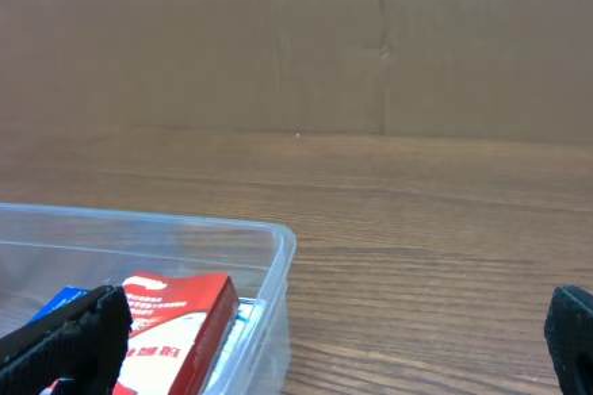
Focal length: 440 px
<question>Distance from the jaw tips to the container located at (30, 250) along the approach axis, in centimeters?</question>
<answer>roughly 20.5 cm</answer>
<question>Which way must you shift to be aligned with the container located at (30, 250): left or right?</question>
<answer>left</answer>
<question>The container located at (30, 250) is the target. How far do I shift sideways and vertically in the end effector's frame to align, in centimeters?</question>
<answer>left 23.8 cm, down 14.4 cm</answer>
